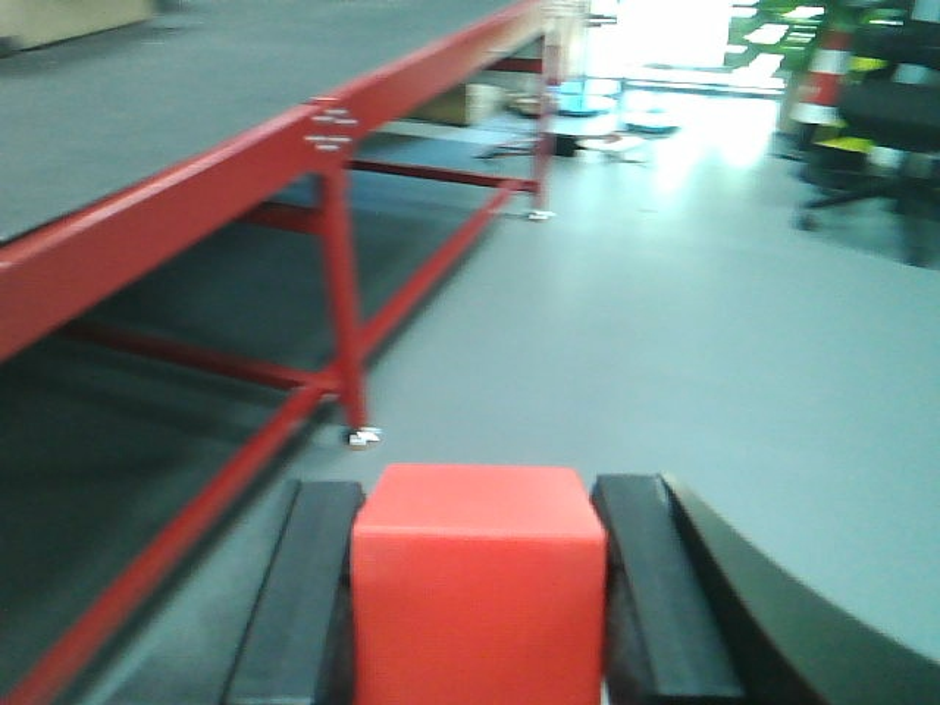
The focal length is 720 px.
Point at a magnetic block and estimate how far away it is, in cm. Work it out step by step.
Position in the image: (478, 558)
Edge pixels: (353, 584), (602, 584)
Apparent size = 602 - 353 = 249 px
Real size ~ 3.3 cm
Distance from the camera = focal length * real size / apparent size = 720 * 3.3 / 249 = 9.5 cm
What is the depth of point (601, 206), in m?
2.795
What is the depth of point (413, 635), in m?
0.098
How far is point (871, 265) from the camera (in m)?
2.325
